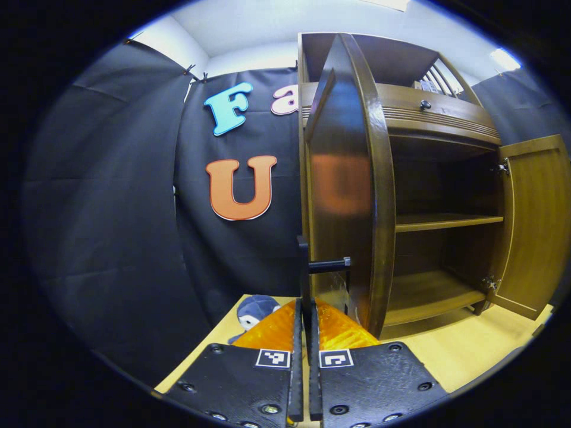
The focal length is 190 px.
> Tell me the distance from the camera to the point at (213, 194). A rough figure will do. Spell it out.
seventy-five centimetres
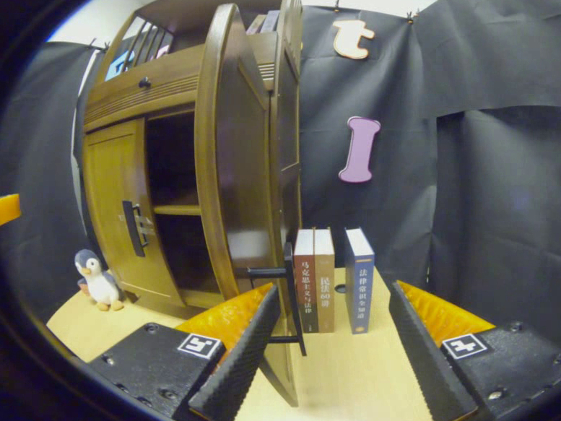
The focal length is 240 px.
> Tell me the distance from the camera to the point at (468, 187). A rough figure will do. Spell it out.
fifty-eight centimetres
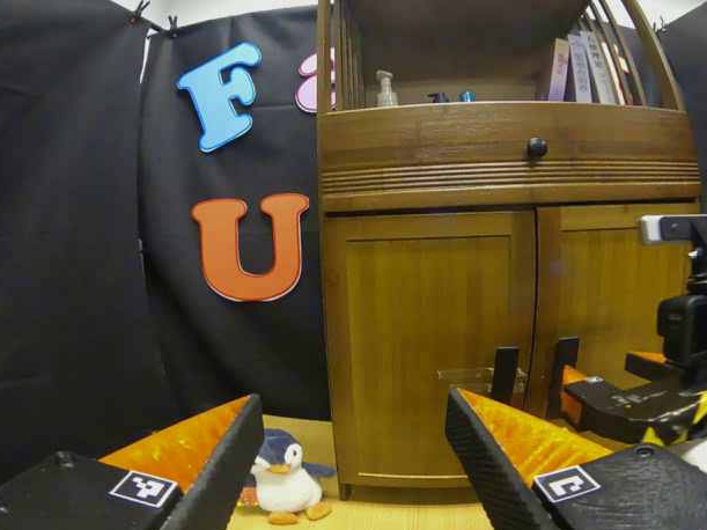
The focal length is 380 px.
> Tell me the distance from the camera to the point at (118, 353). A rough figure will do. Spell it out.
seventy-one centimetres
